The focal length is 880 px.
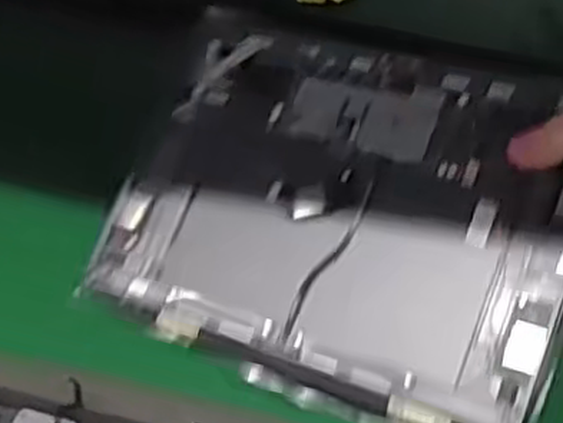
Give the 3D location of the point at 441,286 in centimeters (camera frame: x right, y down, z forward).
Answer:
(7.6, 3.6, 41.4)

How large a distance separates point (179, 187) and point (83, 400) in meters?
0.132

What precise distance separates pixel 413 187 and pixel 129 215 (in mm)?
164

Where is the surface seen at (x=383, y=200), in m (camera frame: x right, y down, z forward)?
(0.052, -0.006, 0.444)

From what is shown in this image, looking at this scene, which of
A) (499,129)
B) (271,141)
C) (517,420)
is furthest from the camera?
(271,141)

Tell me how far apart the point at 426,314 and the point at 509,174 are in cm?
7.9

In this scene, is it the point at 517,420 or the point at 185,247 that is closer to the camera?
the point at 517,420

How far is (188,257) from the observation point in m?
0.482

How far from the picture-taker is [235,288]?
0.461 m

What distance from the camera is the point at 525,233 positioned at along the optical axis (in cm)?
40.7

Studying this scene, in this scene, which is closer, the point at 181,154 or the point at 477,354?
the point at 477,354

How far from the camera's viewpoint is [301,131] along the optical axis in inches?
18.62

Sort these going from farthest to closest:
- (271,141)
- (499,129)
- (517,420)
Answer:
(271,141) > (499,129) > (517,420)

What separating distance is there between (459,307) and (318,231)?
0.282ft

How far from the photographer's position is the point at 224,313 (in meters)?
0.458

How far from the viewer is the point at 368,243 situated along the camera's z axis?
440mm

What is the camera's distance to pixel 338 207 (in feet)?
1.487

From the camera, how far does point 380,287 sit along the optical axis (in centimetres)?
42.8

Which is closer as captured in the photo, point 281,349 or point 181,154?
point 281,349

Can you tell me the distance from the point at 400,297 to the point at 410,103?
0.333 feet

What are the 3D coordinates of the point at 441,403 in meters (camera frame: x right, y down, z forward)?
(0.074, 0.088, 0.399)

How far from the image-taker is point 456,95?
44.1 cm
